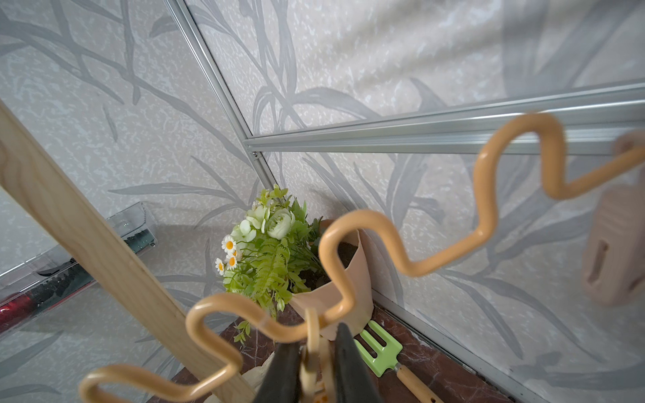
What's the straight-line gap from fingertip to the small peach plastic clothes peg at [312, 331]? Around 0.7in
